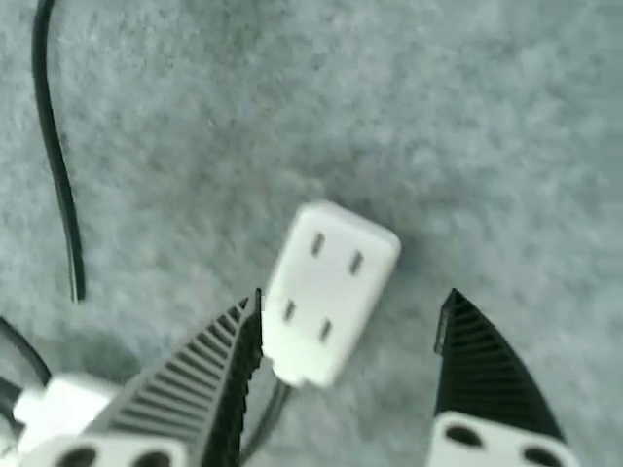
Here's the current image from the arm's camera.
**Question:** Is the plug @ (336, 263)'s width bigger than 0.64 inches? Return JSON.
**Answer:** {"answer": true}

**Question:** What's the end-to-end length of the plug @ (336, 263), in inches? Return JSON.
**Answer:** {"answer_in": 2.3}

